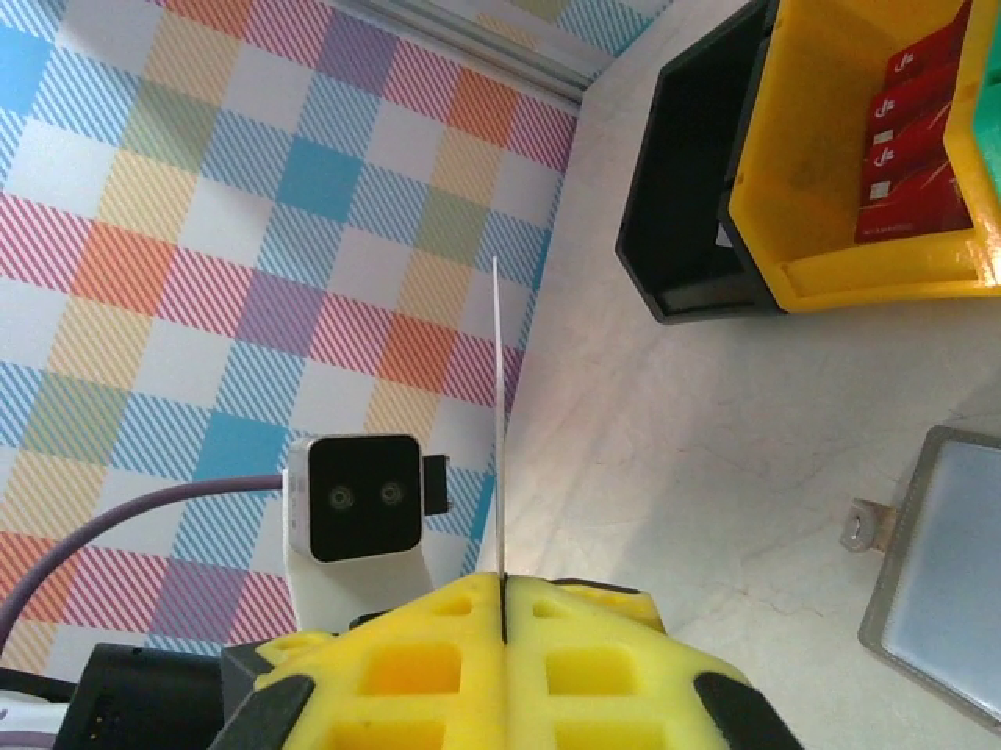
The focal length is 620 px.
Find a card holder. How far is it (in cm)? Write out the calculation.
Pixel: (937, 572)
Endpoints: (929, 432), (929, 688)
Size in pixels = 688 - 432 = 256 px
Real size ~ 10.6 cm
Depth = focal length * real size / size in pixels = 620 * 10.6 / 256 = 25.7 cm
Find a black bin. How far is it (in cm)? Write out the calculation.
Pixel: (688, 236)
Endpoints: (692, 319), (694, 44)
Size in pixels = sqrt((694 - 692)**2 + (319 - 44)**2) = 275 px
Real size ~ 18.3 cm
Depth = focal length * real size / size in pixels = 620 * 18.3 / 275 = 41.3 cm
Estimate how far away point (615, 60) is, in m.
0.754
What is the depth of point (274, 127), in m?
0.745
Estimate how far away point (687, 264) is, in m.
0.441
